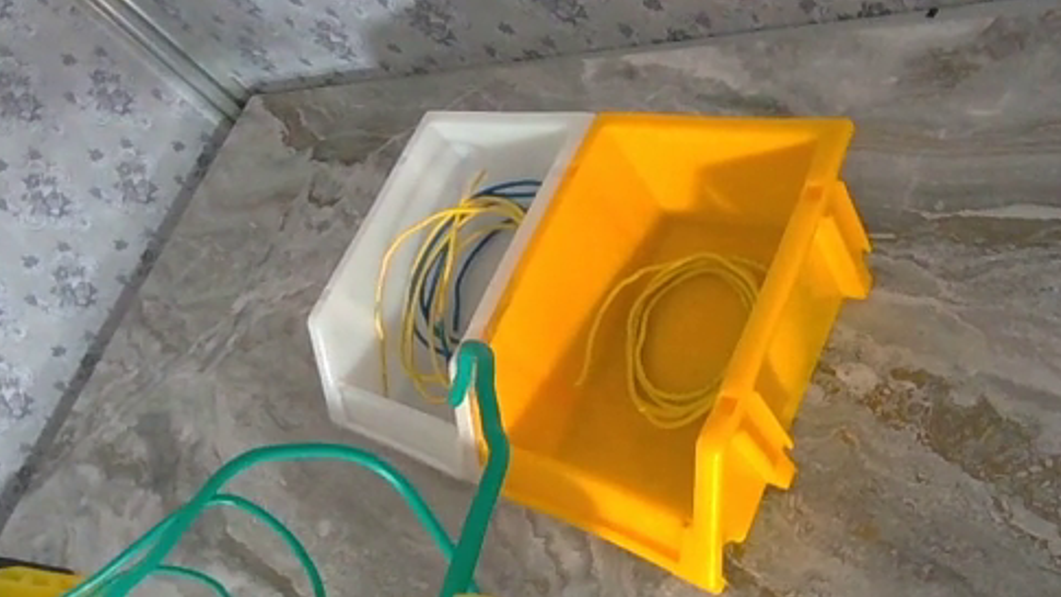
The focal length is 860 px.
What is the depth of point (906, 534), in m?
0.32
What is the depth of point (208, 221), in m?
0.76
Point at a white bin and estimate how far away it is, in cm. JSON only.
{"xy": [453, 147], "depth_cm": 49.3}
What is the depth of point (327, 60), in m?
0.75
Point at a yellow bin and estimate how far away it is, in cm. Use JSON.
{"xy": [657, 189], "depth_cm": 42.4}
